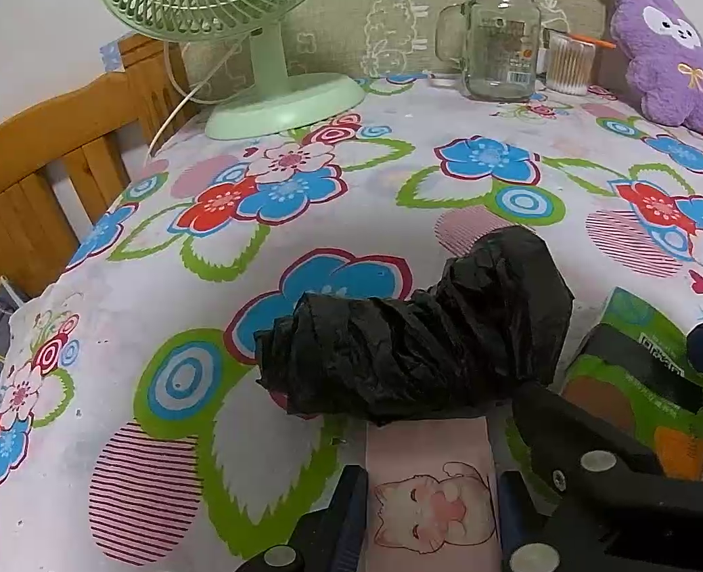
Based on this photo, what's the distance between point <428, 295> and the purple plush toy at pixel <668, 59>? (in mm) 475
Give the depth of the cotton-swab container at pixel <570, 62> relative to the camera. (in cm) 40.1
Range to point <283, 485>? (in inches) 4.9
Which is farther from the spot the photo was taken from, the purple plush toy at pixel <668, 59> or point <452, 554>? purple plush toy at pixel <668, 59>
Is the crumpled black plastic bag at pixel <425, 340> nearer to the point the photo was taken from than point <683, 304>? Yes.
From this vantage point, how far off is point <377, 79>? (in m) 0.484
